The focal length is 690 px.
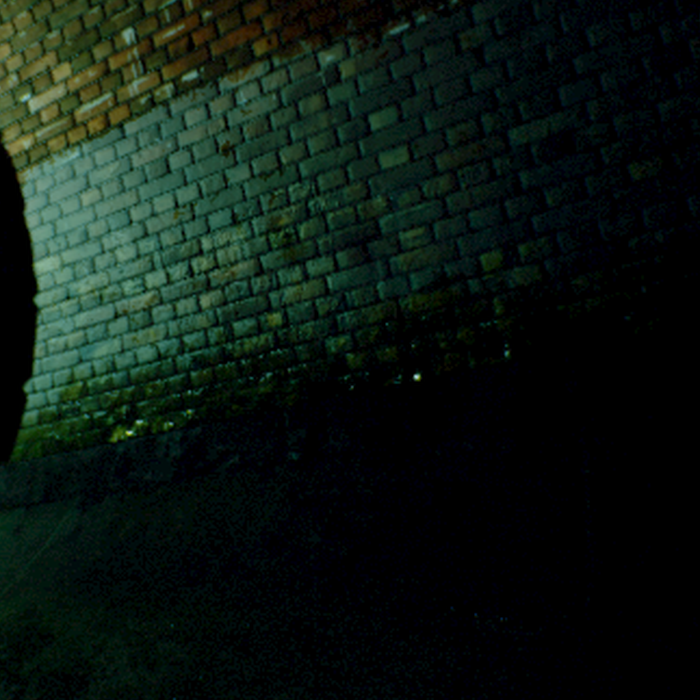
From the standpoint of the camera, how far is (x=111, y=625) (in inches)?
98.9

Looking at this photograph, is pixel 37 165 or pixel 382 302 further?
pixel 37 165

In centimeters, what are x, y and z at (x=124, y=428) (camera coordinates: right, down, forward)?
(-123, 40, 373)

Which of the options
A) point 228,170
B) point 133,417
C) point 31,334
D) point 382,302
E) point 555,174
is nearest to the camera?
point 555,174

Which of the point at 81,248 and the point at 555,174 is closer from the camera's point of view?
the point at 555,174

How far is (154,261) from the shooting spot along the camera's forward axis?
3.55 m

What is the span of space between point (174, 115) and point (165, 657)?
98.2 inches

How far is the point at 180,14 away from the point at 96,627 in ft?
9.20

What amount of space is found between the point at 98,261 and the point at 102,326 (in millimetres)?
360

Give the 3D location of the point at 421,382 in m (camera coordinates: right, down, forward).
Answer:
(0.28, 0.12, 2.97)

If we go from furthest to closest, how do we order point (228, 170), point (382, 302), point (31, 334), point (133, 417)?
point (31, 334) → point (133, 417) → point (228, 170) → point (382, 302)

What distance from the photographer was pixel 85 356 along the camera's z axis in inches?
149

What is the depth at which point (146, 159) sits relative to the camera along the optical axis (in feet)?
11.5

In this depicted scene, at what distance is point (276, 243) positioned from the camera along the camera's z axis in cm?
327

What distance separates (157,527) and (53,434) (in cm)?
121

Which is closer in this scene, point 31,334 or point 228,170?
point 228,170

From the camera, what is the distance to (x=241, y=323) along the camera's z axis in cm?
339

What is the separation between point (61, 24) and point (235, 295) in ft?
6.13

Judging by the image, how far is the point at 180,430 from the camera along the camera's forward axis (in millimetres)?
3461

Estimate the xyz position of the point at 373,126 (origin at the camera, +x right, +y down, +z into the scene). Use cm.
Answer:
(10, -101, 303)

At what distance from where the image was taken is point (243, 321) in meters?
3.39

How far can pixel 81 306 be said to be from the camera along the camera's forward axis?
3776mm

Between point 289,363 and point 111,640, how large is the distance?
1.39 m
